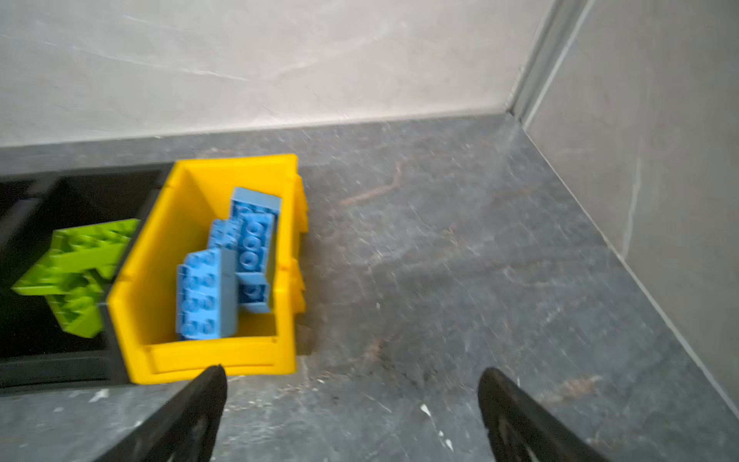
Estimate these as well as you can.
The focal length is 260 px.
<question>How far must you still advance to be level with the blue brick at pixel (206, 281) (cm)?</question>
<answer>10.1 centimeters.</answer>
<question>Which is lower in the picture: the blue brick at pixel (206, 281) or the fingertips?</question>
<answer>The fingertips.</answer>
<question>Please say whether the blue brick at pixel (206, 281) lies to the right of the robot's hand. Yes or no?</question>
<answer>No</answer>
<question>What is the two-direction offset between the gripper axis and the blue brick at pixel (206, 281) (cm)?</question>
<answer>11.2 centimeters to the left, 3.4 centimeters down.</answer>
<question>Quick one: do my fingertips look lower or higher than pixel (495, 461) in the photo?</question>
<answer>Higher.</answer>
